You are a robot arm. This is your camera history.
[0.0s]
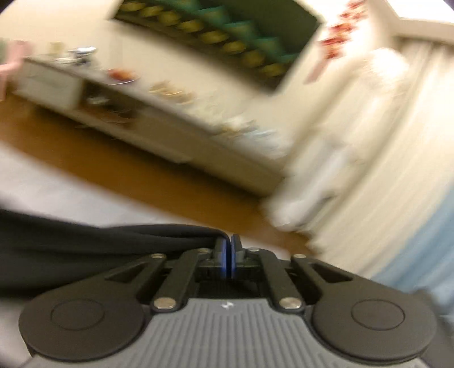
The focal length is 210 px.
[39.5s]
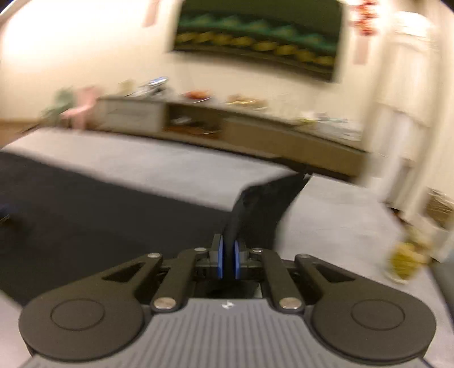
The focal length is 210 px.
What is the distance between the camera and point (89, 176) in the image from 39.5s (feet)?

Estimated at 1.1 ft.

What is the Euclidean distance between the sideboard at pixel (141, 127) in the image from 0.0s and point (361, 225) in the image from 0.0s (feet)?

~5.1 ft

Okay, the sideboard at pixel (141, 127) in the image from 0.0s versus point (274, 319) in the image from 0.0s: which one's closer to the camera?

Point (274, 319) in the image from 0.0s is the nearer one.

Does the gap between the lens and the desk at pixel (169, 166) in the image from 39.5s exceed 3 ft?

No.

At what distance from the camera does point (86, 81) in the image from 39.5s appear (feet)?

Its depth is about 5.3 ft.

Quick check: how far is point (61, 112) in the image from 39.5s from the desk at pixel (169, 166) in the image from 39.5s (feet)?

Somewhere around 7.3 ft.

